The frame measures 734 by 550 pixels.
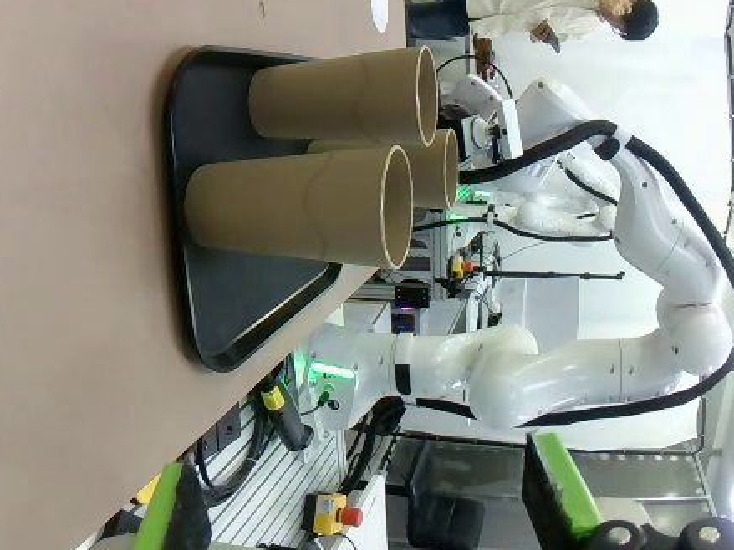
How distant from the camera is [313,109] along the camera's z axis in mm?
497

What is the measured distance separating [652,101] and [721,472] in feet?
7.991

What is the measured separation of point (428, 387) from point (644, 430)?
3030mm

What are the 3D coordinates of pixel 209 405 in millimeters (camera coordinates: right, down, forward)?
(-134, 112, 499)

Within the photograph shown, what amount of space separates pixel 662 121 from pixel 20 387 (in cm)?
341.1

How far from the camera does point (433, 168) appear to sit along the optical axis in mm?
590

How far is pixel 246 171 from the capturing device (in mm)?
427

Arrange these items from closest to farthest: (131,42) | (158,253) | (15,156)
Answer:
1. (15,156)
2. (131,42)
3. (158,253)

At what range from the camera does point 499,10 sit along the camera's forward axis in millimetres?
2281

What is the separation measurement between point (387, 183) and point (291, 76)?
0.142 metres

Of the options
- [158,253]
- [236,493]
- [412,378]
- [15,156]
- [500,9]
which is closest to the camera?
[15,156]

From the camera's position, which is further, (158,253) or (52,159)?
(158,253)

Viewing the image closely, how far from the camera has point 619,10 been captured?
2077 mm

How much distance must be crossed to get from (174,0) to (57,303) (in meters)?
0.239

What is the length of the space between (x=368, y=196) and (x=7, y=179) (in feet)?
0.710

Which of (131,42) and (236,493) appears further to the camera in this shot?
(236,493)

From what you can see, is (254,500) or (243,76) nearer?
(243,76)

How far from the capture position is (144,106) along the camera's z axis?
38.8 cm

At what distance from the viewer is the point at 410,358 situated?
1021 millimetres

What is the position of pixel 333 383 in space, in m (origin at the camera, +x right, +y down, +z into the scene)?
(-0.056, 0.184, 1.014)

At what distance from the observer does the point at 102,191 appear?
0.356 metres

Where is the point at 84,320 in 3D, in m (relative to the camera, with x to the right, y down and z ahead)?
(-0.173, 0.029, 0.344)

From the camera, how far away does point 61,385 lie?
32.5 centimetres
